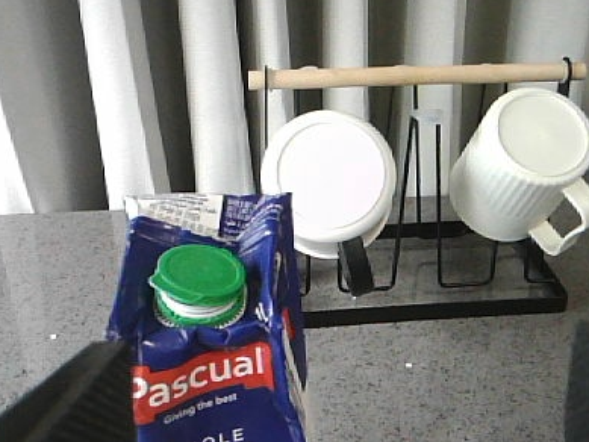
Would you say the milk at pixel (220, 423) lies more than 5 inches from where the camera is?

Yes

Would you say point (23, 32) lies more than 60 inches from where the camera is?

No

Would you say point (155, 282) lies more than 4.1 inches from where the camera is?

Yes

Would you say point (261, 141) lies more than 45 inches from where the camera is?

No

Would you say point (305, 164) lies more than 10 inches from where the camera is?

Yes

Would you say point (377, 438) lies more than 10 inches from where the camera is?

Yes

